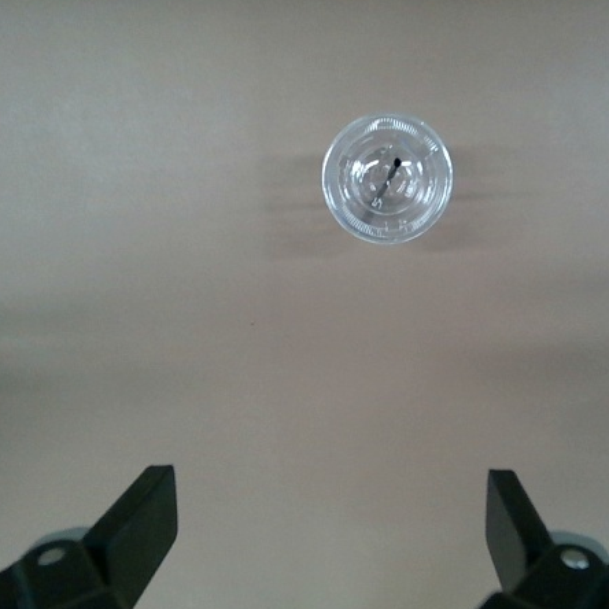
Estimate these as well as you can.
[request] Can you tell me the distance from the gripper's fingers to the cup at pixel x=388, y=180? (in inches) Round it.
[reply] 11 inches.
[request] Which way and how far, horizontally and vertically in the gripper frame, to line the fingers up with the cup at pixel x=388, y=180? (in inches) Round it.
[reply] Right by 1 inch; up by 4 inches.
